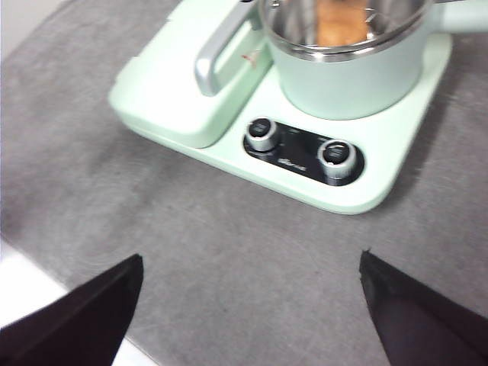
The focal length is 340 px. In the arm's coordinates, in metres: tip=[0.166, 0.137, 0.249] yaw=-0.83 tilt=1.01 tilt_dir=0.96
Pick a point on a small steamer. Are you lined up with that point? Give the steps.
Small steamer: at (351, 80)
Spot straight below the gripper: (334, 357)
Error right in the picture: about 0.057 m
Error up in the picture: about 0.212 m
Picture right, in the arm's axes = (cos(yaw), sin(yaw)) = (cos(-0.83), sin(-0.83)) = (0.675, -0.738)
Picture up, in the arm's axes = (-sin(yaw), cos(yaw)) = (0.738, 0.675)
Move = error right * picture right + error up * picture up = 0.057 * (0.675, -0.738) + 0.212 * (0.738, 0.675) = (0.195, 0.101) m
Target = tip + move = (0.166, 0.137) + (0.195, 0.101) = (0.361, 0.238) m
Distance to move = sqrt(0.195^2 + 0.101^2) = 0.220 m
Lined up (within 0.02 m)? 0.220 >= 0.02, so no
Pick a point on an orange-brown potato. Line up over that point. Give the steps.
Orange-brown potato: at (341, 23)
Spot straight below the gripper: (334, 357)
Error right in the picture: about 0.057 m
Error up in the picture: about 0.257 m
Picture right, in the arm's axes = (cos(yaw), sin(yaw)) = (cos(-0.83), sin(-0.83)) = (0.675, -0.738)
Picture up, in the arm's axes = (-sin(yaw), cos(yaw)) = (0.738, 0.675)
Move = error right * picture right + error up * picture up = 0.057 * (0.675, -0.738) + 0.257 * (0.738, 0.675) = (0.228, 0.131) m
Target = tip + move = (0.166, 0.137) + (0.228, 0.131) = (0.394, 0.268) m
Distance to move = sqrt(0.228^2 + 0.131^2) = 0.263 m
Lined up before moving (within 0.02 m)? 0.263 >= 0.02, so no
